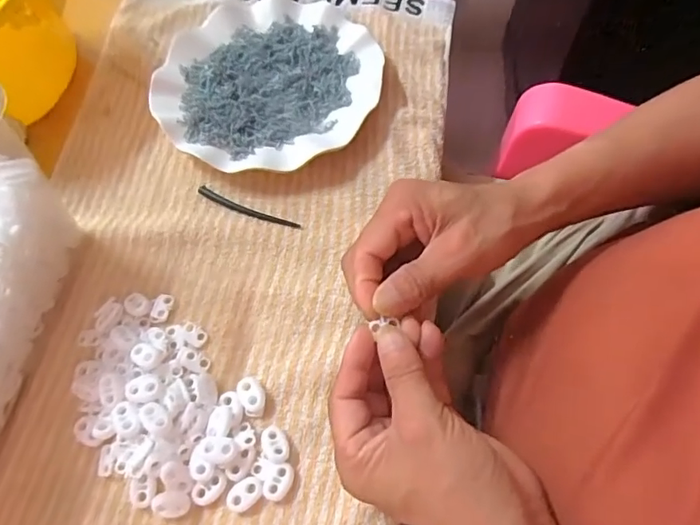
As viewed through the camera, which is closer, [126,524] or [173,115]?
[126,524]

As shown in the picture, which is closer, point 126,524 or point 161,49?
point 126,524

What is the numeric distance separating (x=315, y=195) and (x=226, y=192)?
2.79 inches

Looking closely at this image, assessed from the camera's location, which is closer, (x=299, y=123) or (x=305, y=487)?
(x=305, y=487)

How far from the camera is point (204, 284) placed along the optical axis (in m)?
0.37

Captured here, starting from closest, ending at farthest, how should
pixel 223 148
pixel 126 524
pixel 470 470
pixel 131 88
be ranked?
1. pixel 470 470
2. pixel 126 524
3. pixel 223 148
4. pixel 131 88

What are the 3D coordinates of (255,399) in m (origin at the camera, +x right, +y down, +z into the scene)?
(-0.060, 0.086, 0.324)

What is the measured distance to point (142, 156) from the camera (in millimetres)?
421

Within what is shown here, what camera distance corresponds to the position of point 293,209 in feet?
1.29

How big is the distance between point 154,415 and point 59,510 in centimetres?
8.1

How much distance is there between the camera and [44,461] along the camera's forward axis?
0.33 meters

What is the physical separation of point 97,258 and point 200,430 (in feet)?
0.51

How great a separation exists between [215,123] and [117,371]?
0.20 meters

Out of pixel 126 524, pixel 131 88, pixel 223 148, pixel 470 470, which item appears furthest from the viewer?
pixel 131 88

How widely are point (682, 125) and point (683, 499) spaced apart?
0.731ft

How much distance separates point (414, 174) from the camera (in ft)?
1.30

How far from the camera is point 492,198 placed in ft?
0.99

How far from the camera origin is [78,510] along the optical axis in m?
0.31

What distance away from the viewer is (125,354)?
33.8cm

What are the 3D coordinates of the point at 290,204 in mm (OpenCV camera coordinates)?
(-46, -45, 395)

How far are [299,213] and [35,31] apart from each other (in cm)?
23.3

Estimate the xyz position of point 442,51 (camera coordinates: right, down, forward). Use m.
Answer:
(0.081, -0.186, 0.456)

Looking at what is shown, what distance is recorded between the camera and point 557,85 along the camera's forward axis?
17.18 inches
